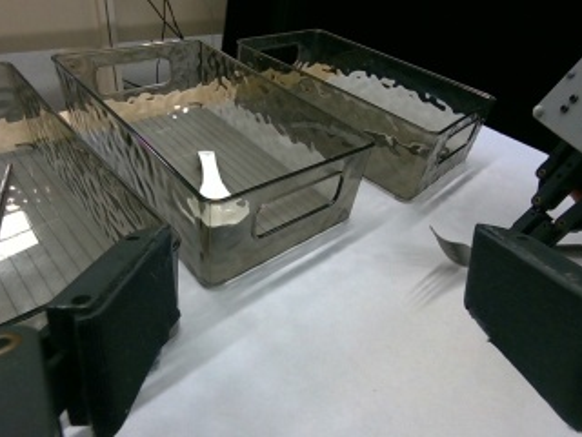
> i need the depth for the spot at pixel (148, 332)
About 3.2 inches.
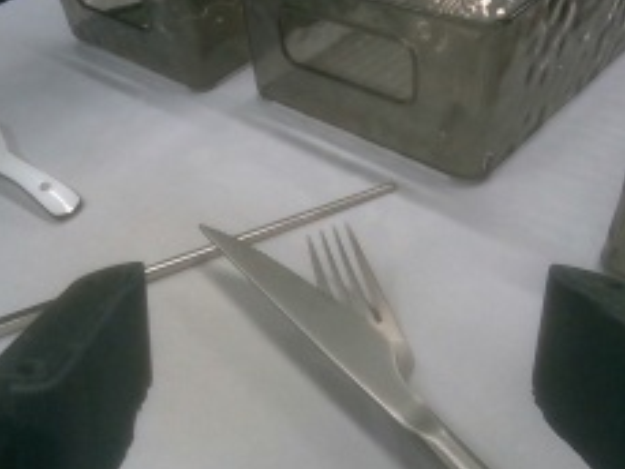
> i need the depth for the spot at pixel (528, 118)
About 11.1 inches.
